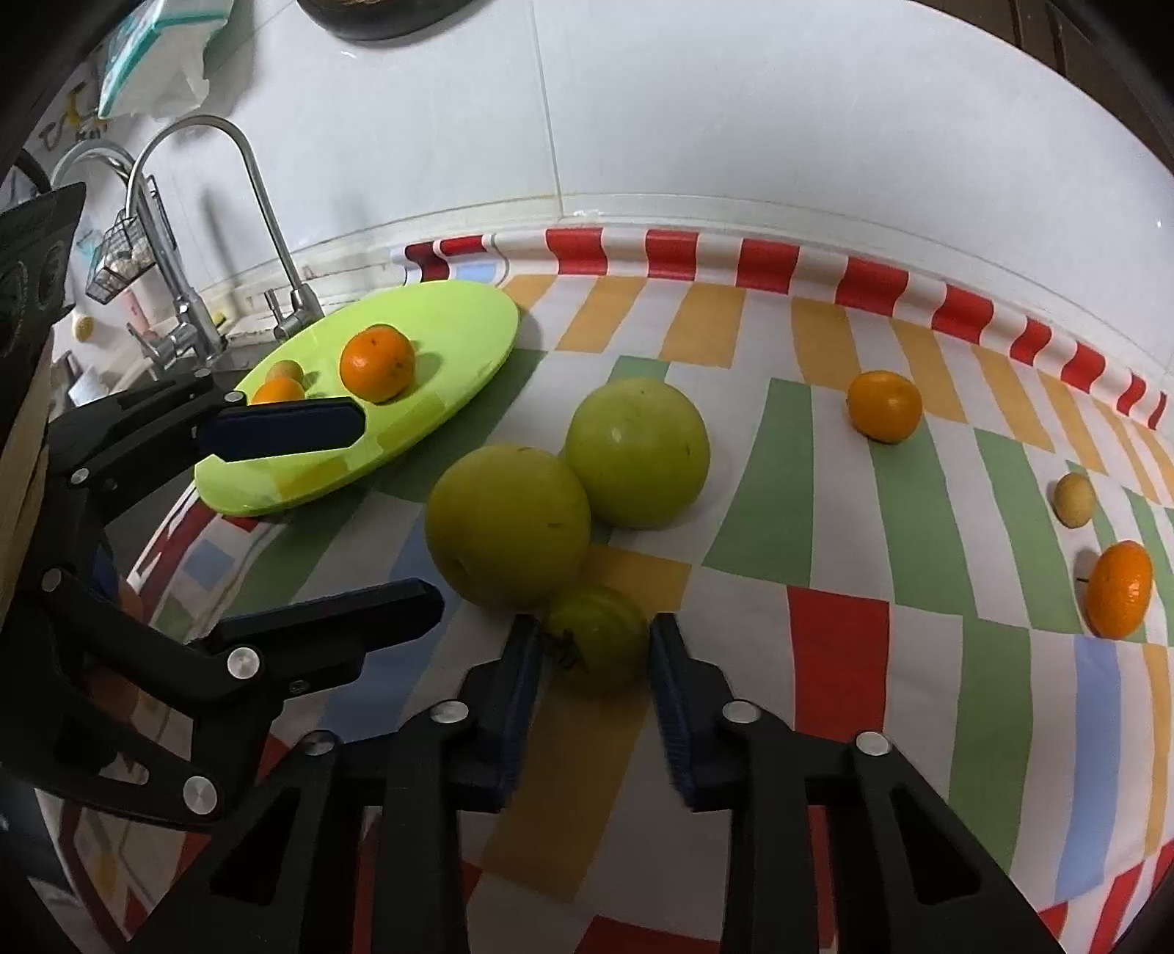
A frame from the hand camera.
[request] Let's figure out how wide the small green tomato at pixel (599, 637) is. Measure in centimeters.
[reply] about 2.6 centimeters
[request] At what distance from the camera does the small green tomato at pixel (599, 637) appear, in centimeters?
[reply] about 10.9 centimeters
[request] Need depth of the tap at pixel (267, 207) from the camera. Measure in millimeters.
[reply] about 234 millimeters
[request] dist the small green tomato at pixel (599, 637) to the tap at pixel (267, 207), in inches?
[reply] about 15.8 inches
